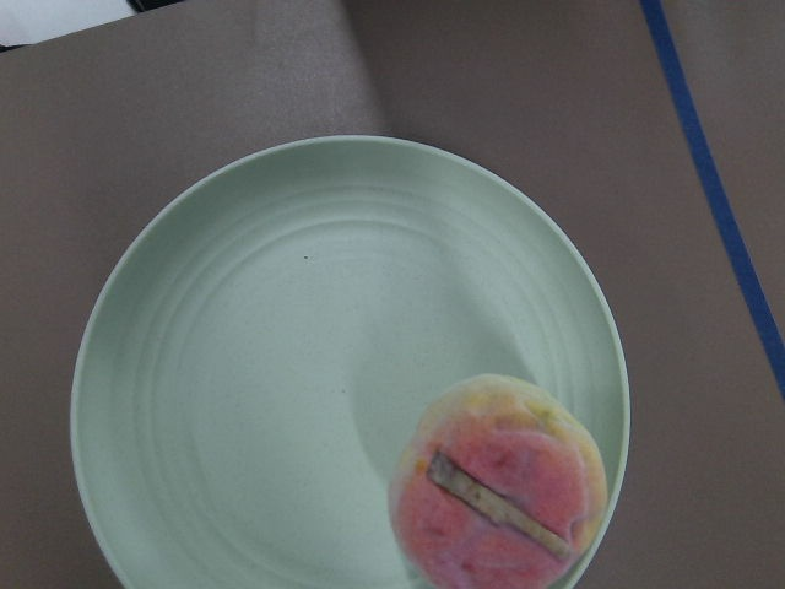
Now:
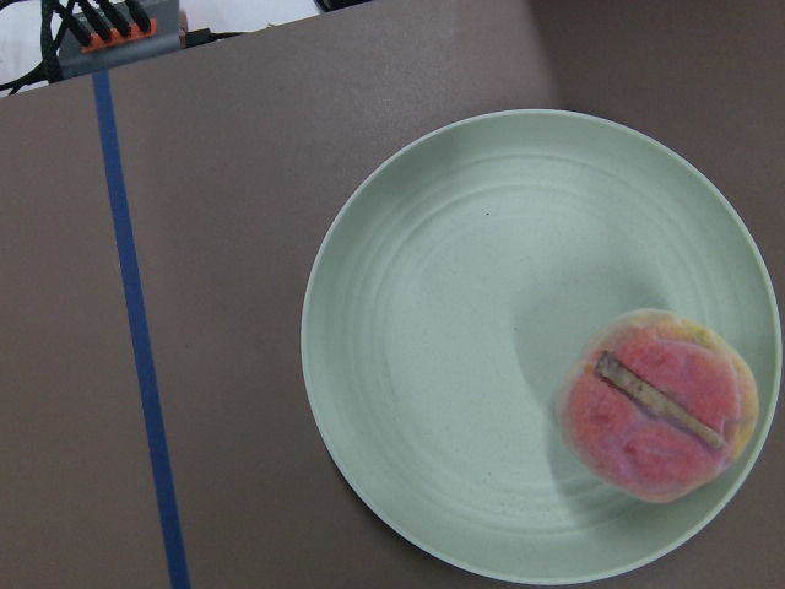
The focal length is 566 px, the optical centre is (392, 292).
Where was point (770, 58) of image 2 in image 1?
[614, 64]
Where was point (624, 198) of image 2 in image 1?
[459, 231]
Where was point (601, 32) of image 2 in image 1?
[430, 40]
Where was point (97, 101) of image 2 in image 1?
out of view
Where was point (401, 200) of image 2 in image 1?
[198, 249]
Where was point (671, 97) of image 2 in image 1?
[509, 112]
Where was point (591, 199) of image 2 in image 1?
[423, 234]
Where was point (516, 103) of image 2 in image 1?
[337, 125]
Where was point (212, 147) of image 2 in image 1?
out of view
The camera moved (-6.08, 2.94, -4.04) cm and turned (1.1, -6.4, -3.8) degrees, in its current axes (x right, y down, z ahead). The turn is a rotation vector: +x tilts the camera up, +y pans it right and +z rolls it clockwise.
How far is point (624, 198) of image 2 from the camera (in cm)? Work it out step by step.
Match in image 1: (459, 231)
Lens distortion: small
Without the rotation = (459, 231) rotated by (-1.1, 6.4, 3.8) degrees = (528, 248)
Shift in x = 528 - 624 = -96 px
Pixels from centre = 528 - 392 = 136 px
Depth = (focal length * move right - pixels from centre * move ahead) / shift = (566 * (-6.08) - 136 * (-4.04)) / (-96) = (-3441.28 - (-549.44)) / (-96) = -2891.84 / (-96) = 30.1 cm
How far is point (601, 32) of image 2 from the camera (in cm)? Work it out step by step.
Match in image 1: (430, 40)
Lens distortion: small
Without the rotation = (430, 40) rotated by (-1.1, 6.4, 3.8) degrees = (510, 54)
Shift in x = 510 - 601 = -91 px
Pixels from centre = 510 - 392 = 118 px
Depth = (focal length * move right - pixels from centre * move ahead) / shift = (566 * (-6.08) - 118 * (-4.04)) / (-91) = (-3441.28 - (-476.72)) / (-91) = -2964.56 / (-91) = 32.6 cm
